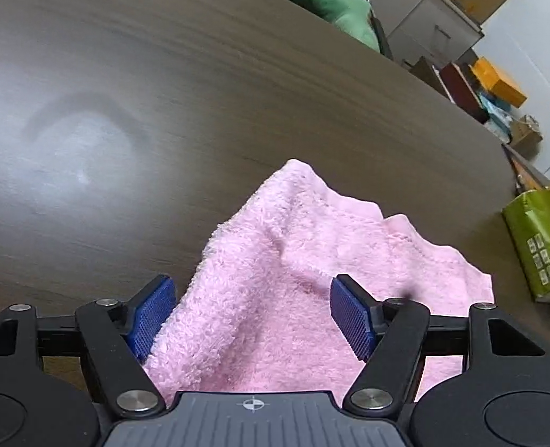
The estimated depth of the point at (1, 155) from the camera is 14.8 centimeters.
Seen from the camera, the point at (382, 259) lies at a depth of 24.4 centimeters.
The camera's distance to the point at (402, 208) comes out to 32.0 centimeters.
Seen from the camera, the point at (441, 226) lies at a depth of 34.5 centimeters.
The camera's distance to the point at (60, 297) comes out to 13.9 centimeters.
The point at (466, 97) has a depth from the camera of 123.9 centimeters.
